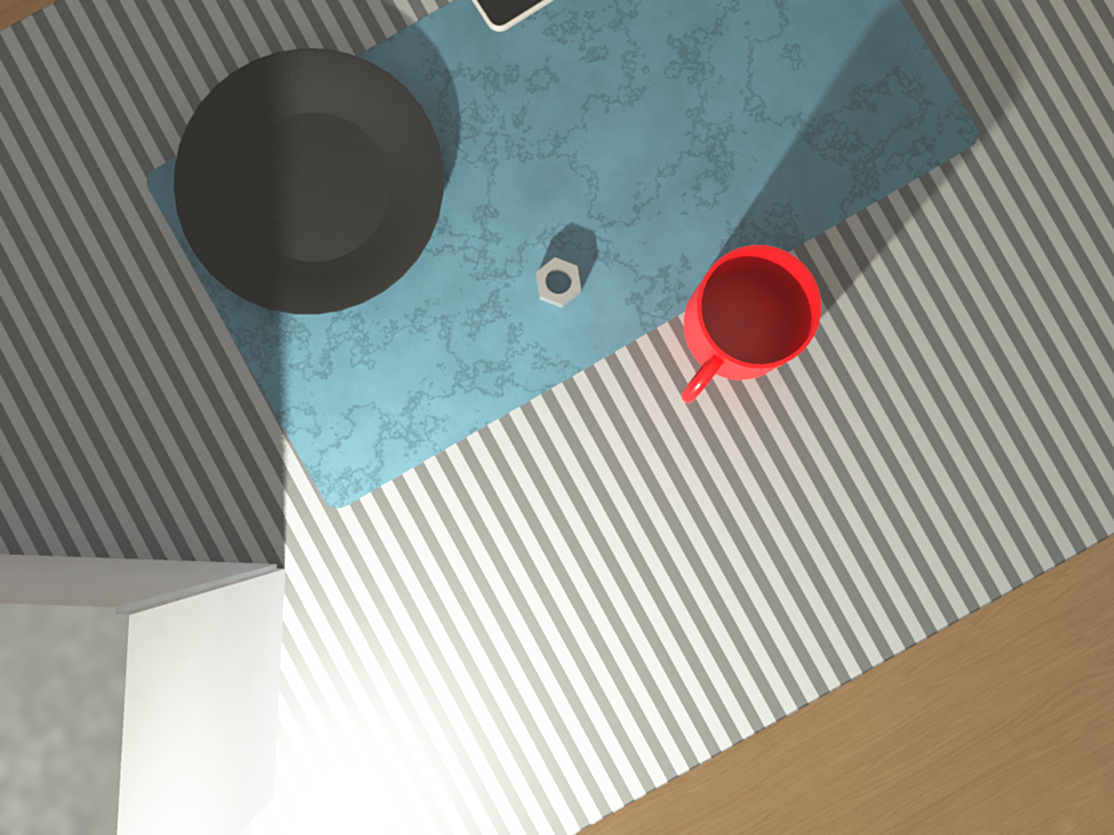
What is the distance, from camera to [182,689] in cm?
70.0

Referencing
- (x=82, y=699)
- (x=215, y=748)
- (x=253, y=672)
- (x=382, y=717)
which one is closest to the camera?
(x=82, y=699)

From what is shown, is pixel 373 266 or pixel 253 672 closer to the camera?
pixel 253 672

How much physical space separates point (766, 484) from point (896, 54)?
35.4 cm

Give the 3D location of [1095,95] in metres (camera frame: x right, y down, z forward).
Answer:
(0.423, -0.253, 0.982)

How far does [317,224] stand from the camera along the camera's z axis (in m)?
0.970

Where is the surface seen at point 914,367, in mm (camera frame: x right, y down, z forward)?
(278, -39, 969)

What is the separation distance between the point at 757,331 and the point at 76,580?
0.519 meters

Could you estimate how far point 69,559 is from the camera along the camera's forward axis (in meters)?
0.925

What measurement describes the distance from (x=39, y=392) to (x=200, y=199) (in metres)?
0.195

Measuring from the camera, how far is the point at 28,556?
3.114 ft

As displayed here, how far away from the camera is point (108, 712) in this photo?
0.605m

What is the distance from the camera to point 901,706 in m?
1.886

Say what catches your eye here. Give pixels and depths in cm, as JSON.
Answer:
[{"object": "mug", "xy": [750, 315], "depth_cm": 96.7}]

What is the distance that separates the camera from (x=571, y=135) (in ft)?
3.211

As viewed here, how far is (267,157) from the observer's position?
97.3cm

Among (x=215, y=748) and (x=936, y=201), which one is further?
(x=936, y=201)

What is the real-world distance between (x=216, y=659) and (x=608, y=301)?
40.0cm
